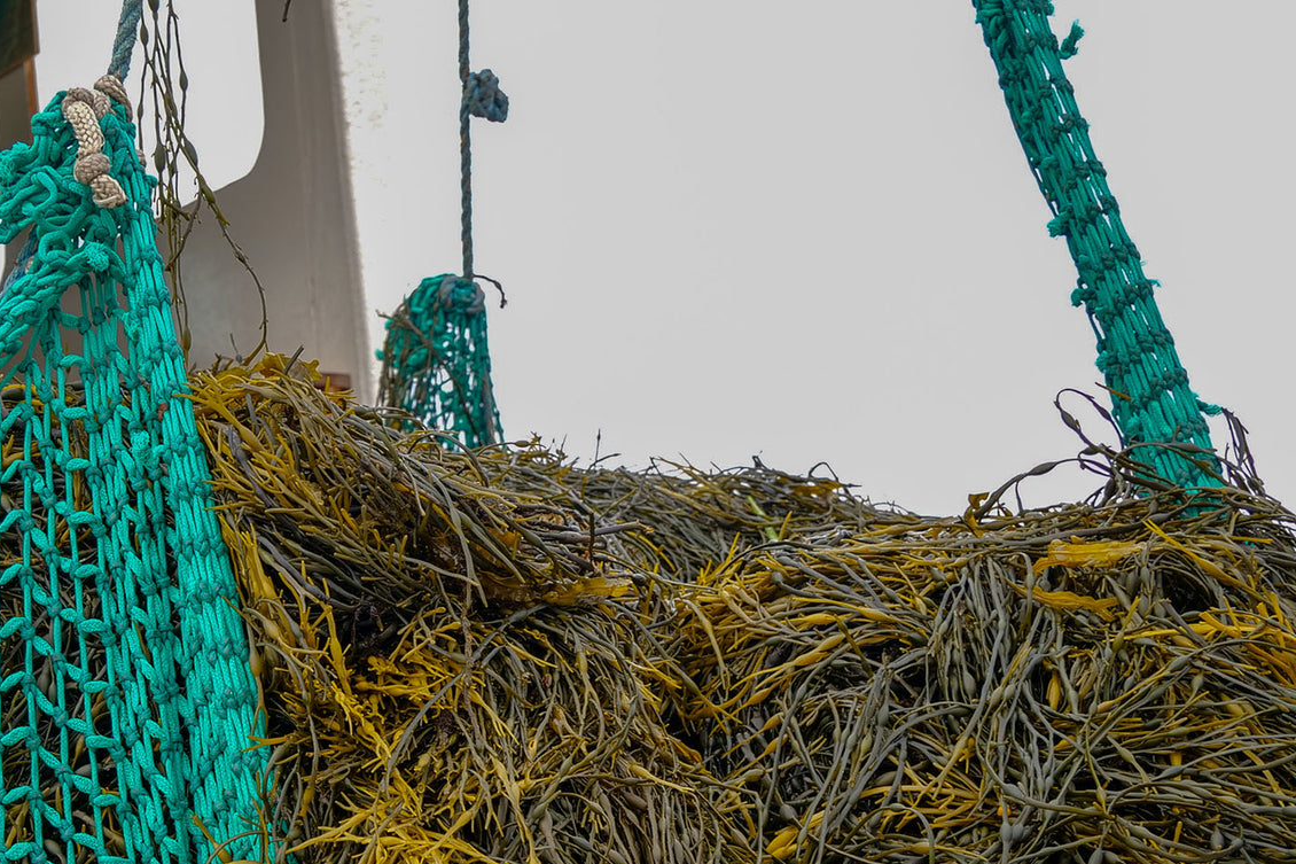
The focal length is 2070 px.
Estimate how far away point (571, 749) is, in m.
2.523
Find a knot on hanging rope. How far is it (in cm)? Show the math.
Position in the image: (93, 144)
Edges: (84, 87), (103, 208)
Span in pixels = √((103 − 84)² + (208 − 87)²) = 122 px
True span ≈ 16.0 cm
Distance from the camera = focal length × true span / span in pixels = 2070 × 16.0 / 122 = 271.5 cm
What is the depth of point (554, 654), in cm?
265.2
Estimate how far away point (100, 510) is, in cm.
264.4
